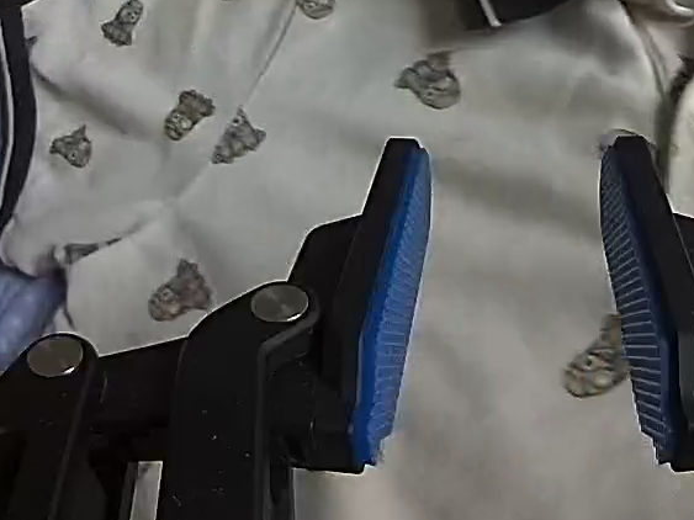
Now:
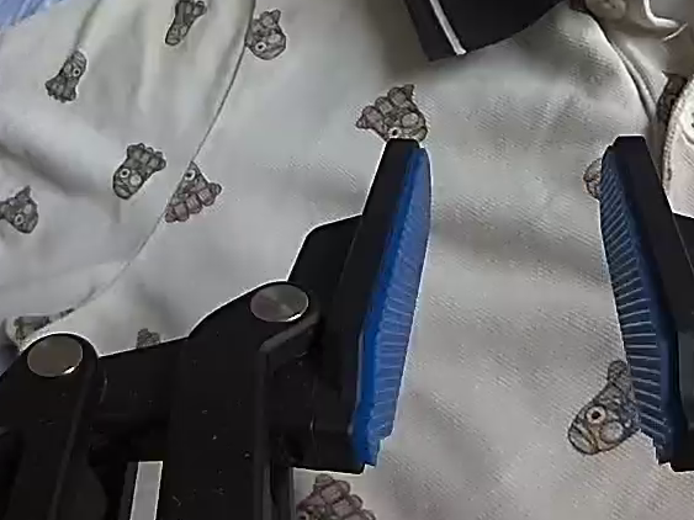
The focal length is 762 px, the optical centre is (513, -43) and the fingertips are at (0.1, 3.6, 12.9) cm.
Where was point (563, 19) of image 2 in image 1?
[591, 0]
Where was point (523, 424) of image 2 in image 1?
[520, 364]
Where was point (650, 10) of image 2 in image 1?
out of view
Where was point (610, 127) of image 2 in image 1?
[626, 102]
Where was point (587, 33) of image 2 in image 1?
[612, 15]
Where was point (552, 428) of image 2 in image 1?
[547, 368]
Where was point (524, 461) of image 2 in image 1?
[518, 397]
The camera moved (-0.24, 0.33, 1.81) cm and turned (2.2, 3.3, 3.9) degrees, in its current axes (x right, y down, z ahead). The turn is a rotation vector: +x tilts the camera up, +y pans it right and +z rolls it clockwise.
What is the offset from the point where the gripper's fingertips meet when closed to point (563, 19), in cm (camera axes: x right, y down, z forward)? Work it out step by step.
In image 1: (591, 0)
Lens distortion: small
Without the rotation = (591, 0) rotated by (-2.2, -3.3, -3.9) degrees = (551, 25)
Parallax in x = 551 - 563 = -12 px
Pixels from centre = 551 - 513 = 38 px
Depth = (focal length * move right - pixels from centre * move ahead) / parallax = (762 * (-0.24) - 38 * 1.81) / (-12) = (-182.88 - 68.78) / (-12) = -251.66 / (-12) = 21.0 cm
Right of the camera = (x - centre x) * depth / focal length = (563 - 513) * 21.0 / 762 = 1.4 cm
Down from the camera = (y - centre y) * depth / focal length = (19 - (-43)) * 21.0 / 762 = 1.7 cm
Offset = (right, down, depth) - fingertips = (1.4, 1.7, 21.0) - (0.1, 3.6, 12.9) = (1.3, -1.9, 8.1) cm
Between the fingers? no
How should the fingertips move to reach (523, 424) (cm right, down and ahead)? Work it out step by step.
In image 1: (520, 364)
Lens distortion: too large to triangulate
Estimated depth ≈ 13.9 cm
Right of the camera ≈ 0.2 cm
Down from the camera ≈ 9.9 cm
Offset = (right, down, depth) - fingertips = (0.2, 9.9, 13.9) - (0.1, 3.6, 12.9) = (0.1, 6.3, 1.0) cm
Between the fingers? no
